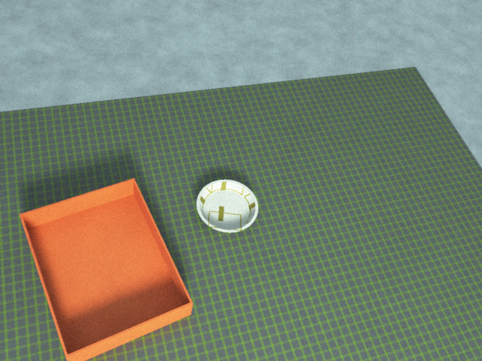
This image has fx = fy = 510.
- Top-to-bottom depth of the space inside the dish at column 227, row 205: 0.9 centimetres
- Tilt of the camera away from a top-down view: 36°
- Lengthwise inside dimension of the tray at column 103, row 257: 14.2 centimetres
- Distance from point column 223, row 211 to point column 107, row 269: 13.3 centimetres
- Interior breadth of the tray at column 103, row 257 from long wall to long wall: 10.9 centimetres
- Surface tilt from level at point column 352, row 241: 0°
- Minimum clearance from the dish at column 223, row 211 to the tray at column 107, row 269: 4.8 centimetres
